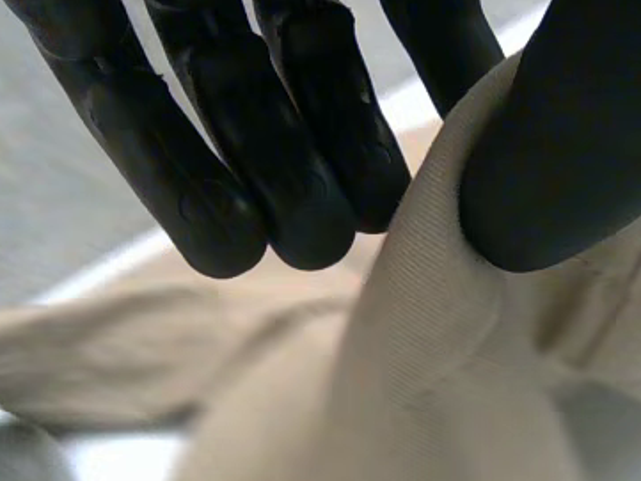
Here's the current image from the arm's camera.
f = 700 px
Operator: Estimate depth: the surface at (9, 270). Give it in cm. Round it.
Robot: It's about 63 cm away.
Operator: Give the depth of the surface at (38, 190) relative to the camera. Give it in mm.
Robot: Approximately 616 mm.
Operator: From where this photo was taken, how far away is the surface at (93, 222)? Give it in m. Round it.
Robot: It's roughly 0.64 m from the lens.
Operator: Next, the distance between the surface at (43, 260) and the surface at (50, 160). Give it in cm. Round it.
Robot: Close to 9 cm.
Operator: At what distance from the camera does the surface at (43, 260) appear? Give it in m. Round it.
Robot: The surface at (43, 260) sits about 0.64 m away.
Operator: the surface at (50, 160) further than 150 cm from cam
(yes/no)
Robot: no
